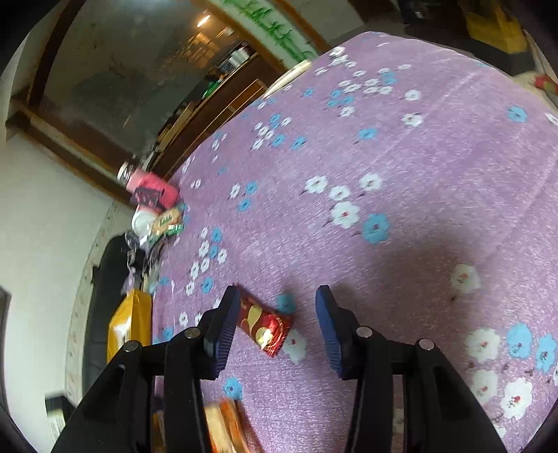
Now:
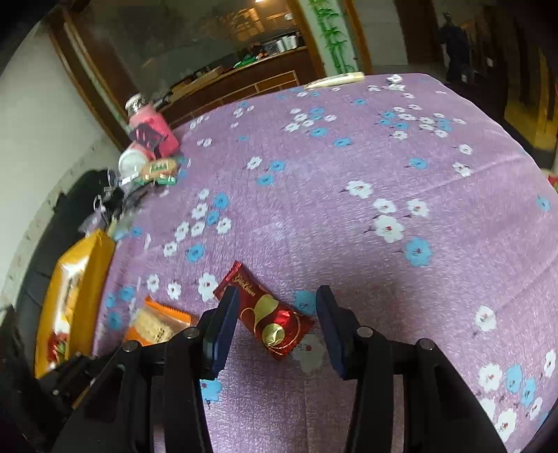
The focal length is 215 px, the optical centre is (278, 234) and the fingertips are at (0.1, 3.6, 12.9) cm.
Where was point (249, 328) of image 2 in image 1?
[249, 335]
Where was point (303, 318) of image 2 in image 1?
[284, 318]
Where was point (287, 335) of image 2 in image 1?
[274, 334]
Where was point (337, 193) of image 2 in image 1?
[298, 196]
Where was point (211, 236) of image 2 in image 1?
[215, 267]
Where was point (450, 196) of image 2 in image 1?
[403, 155]
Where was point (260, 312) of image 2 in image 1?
[252, 320]
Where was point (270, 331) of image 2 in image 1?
[261, 334]
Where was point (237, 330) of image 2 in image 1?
[236, 335]
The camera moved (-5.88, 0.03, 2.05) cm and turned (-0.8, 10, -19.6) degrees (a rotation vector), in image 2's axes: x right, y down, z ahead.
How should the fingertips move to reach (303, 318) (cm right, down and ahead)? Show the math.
Same point in image 1: (284, 318)
Lens distortion: small
Corrected for the turn = (284, 318) rotated by (0.8, -10, 19.6) degrees = (218, 307)
Shift in x = 218 − 303 = -85 px
Pixels from centre = 218 − 278 = -60 px
Depth = (focal length × move right − pixels from centre × move ahead) ÷ shift = (215 × (-5.88) − (-60) × 2.05) ÷ (-85) = (-1264.2 − (-123)) ÷ (-85) = -1141.2 ÷ (-85) = 13.4 cm
Right of the camera ≈ 1.7 cm
Down from the camera ≈ 5.6 cm
From the fingertips = (right, down, depth) − fingertips = (1.7, 5.6, 13.4) − (0.1, 3.6, 12.9) = (1.6, 2.0, 0.5) cm
Between the fingers? no
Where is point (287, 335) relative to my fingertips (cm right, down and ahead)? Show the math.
Same point in image 1: (274, 334)
Lens distortion: small
Corrected for the turn = (274, 334) rotated by (0.8, -10, 19.6) degrees = (203, 320)
Shift in x = 203 − 287 = -84 px
Pixels from centre = 203 − 278 = -75 px
Depth = (focal length × move right − pixels from centre × move ahead) ÷ shift = (215 × (-5.88) − (-75) × 2.05) ÷ (-84) = (-1264.2 − (-153.75)) ÷ (-84) = -1110.45 ÷ (-84) = 13.2 cm
Right of the camera ≈ 0.6 cm
Down from the camera ≈ 6.7 cm
From the fingertips = (right, down, depth) − fingertips = (0.6, 6.7, 13.2) − (0.1, 3.6, 12.9) = (0.5, 3.1, 0.3) cm
Between the fingers? no
